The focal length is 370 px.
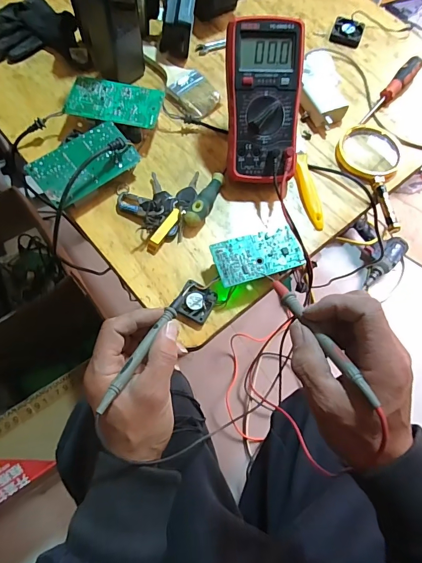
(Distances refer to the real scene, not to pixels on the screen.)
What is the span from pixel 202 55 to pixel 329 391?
544mm

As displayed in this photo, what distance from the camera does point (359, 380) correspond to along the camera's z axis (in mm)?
253

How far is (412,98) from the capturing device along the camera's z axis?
62.4 centimetres

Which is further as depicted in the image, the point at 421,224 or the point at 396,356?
the point at 421,224

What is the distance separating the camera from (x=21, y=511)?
0.835 meters

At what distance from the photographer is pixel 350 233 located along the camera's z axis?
3.482 ft

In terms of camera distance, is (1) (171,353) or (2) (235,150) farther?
(2) (235,150)

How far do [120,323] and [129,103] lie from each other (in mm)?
325

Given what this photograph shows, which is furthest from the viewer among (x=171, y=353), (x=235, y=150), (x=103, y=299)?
(x=103, y=299)

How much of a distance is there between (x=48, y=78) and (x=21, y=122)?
92 mm

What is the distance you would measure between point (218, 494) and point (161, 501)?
4.32 inches

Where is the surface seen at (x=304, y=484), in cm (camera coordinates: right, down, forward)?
(14.3, 31.1, 56.5)

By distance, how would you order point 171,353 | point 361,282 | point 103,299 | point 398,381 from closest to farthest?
point 398,381, point 171,353, point 103,299, point 361,282

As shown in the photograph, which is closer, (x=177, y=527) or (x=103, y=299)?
(x=177, y=527)

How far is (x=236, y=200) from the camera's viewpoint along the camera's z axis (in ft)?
1.598

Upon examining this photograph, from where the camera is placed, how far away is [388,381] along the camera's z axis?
0.247 meters

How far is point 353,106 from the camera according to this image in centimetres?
56.2

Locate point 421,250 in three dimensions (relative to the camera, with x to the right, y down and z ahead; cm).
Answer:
(61.7, -9.1, 108.2)

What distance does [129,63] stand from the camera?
527 millimetres

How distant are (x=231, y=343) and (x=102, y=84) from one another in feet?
2.089

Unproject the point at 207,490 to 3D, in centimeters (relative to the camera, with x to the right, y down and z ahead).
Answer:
(-0.3, 22.1, 39.1)

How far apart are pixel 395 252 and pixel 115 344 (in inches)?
36.70

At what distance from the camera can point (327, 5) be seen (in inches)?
25.09
